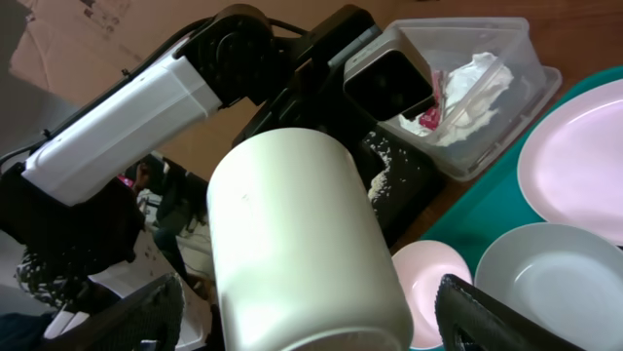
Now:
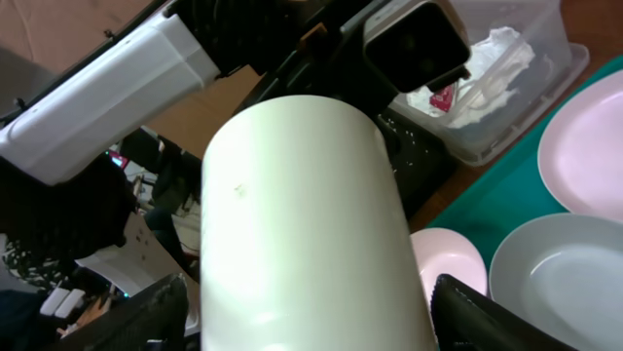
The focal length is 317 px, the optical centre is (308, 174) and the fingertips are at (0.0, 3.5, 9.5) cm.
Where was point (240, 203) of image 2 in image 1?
[246, 208]
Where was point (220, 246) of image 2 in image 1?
[229, 243]
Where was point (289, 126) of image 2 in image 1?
[281, 153]
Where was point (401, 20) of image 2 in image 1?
[373, 63]
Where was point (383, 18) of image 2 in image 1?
[358, 60]
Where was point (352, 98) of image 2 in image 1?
[335, 128]
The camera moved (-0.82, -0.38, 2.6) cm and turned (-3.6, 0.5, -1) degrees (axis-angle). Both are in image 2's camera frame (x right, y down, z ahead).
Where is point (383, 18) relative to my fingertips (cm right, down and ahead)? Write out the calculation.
Same point in image 1: (358, 60)
Lens distortion: small
With the camera's turn undone = (358, 60) rotated by (3.6, -0.5, 1) degrees = (359, 38)
Shift in x = 359 - 383 = -24 px
Pixels from centre = 359 - 308 = 51 px
Depth = (focal length * move right - pixels from centre * move ahead) / shift = (317 * (-0.82) - 51 * 2.6) / (-24) = (-259.94 - 132.6) / (-24) = -392.54 / (-24) = 16.4 cm
Right of the camera = (x - centre x) * depth / focal length = (383 - 308) * 16.4 / 317 = 3.9 cm
Down from the camera = (y - centre y) * depth / focal length = (18 - 174) * 16.4 / 317 = -8.1 cm
From the fingertips = (right, down, depth) - fingertips = (3.9, -8.1, 16.4) - (0.0, 3.5, 9.5) = (3.9, -11.6, 6.9) cm
Is that point where the fingertips would close? no
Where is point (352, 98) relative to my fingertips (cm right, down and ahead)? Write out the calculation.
Same point in image 1: (335, 128)
Lens distortion: small
With the camera's turn undone = (335, 128) rotated by (3.6, -0.5, 1) degrees = (333, 108)
Shift in x = 333 - 352 = -19 px
Pixels from centre = 333 - 308 = 25 px
Depth = (focal length * move right - pixels from centre * move ahead) / shift = (317 * (-0.82) - 25 * 2.6) / (-19) = (-259.94 - 65) / (-19) = -324.94 / (-19) = 17.1 cm
Right of the camera = (x - centre x) * depth / focal length = (352 - 308) * 17.1 / 317 = 2.4 cm
Down from the camera = (y - centre y) * depth / focal length = (98 - 174) * 17.1 / 317 = -4.1 cm
From the fingertips = (right, down, depth) - fingertips = (2.4, -4.1, 17.1) - (0.0, 3.5, 9.5) = (2.4, -7.6, 7.6) cm
Is that point where the fingertips would close? no
